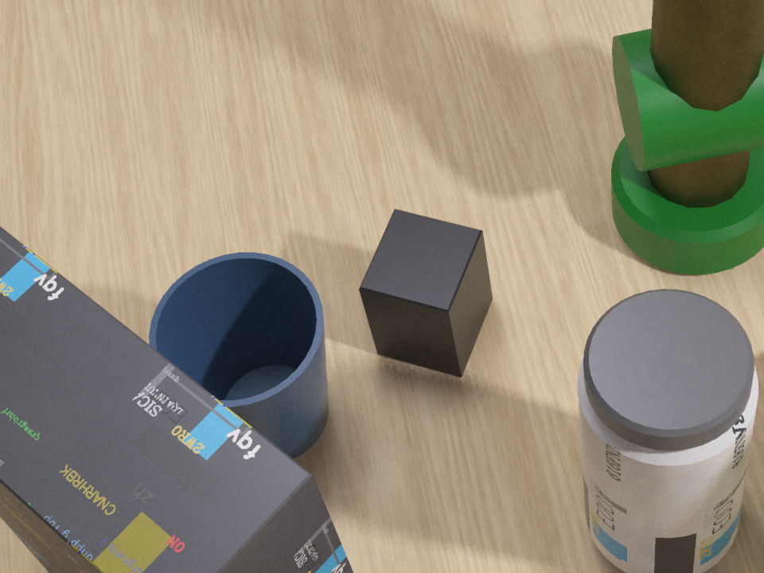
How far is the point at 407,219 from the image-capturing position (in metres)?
0.70

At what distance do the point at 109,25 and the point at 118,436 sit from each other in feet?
1.40

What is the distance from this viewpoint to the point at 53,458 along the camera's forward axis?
0.49 metres

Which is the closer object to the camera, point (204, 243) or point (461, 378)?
point (461, 378)

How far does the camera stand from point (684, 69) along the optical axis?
624 mm

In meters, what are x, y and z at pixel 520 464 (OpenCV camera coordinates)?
(0.062, 0.079, 0.694)

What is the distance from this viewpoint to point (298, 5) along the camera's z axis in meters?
0.85

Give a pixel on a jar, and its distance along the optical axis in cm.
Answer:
(665, 430), 53.9 cm

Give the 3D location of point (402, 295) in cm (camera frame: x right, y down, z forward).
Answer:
(0.9, 0.4, 67.6)

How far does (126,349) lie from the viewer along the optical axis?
1.666 feet

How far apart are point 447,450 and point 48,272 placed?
239 millimetres

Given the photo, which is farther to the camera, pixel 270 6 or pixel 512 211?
pixel 270 6

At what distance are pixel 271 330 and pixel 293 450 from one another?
0.06 metres

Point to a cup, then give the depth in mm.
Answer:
[251,343], 719 mm

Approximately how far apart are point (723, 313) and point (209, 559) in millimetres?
210

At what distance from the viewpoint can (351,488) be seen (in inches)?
27.53

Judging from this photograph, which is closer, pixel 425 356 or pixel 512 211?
pixel 425 356

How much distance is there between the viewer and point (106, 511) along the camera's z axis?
1.569 feet

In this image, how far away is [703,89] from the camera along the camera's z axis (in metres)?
0.63
